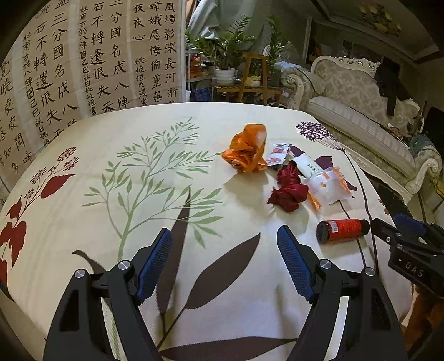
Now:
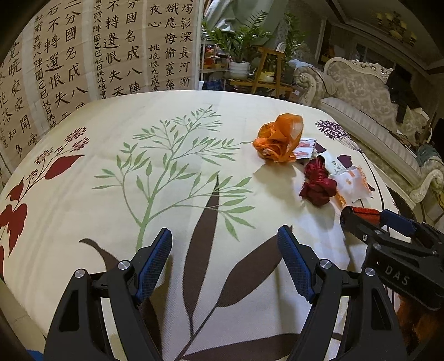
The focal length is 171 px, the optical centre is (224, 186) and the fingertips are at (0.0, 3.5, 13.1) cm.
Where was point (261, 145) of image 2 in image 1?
[228, 157]
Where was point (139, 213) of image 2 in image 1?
[120, 227]
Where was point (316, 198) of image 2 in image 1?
[285, 204]
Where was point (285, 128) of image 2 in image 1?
[251, 138]
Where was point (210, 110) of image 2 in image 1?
[188, 123]
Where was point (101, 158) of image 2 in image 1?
[89, 177]
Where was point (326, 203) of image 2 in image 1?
[297, 208]
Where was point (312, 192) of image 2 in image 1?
[281, 199]
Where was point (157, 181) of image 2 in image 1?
[136, 197]
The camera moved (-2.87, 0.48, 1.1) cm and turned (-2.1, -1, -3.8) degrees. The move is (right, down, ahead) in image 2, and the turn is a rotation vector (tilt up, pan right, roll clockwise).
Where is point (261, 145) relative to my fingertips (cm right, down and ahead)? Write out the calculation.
In image 1: (228, 157)
Lens distortion: small
Corrected for the turn = (228, 157) rotated by (2.1, 1, 3.8) degrees = (233, 151)
Shift in x = 233 - 261 = -28 px
Pixels from centre = 233 - 224 = 9 px
Depth = (focal length * move right - pixels from centre * move ahead) / shift = (171 * (-2.87) - 9 * 1.1) / (-28) = (-490.77 - 9.9) / (-28) = -500.67 / (-28) = 17.9 cm
Right of the camera ≈ 4.0 cm
Down from the camera ≈ -4.5 cm
From the fingertips = (right, down, depth) - fingertips = (4.0, -4.5, 17.9) - (0.0, 3.5, 13.1) = (4.0, -8.0, 4.8) cm
If I closed now, would that point be between the fingertips? no
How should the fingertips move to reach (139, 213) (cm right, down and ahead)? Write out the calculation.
In image 1: (120, 227)
Lens distortion: too large to triangulate
Depth ≈ 14.0 cm
Right of the camera ≈ -7.7 cm
Down from the camera ≈ 2.4 cm
From the fingertips = (right, down, depth) - fingertips = (-7.7, 2.4, 14.0) - (0.0, 3.5, 13.1) = (-7.7, -1.1, 0.9) cm
If I closed now, would that point be between the fingertips? no
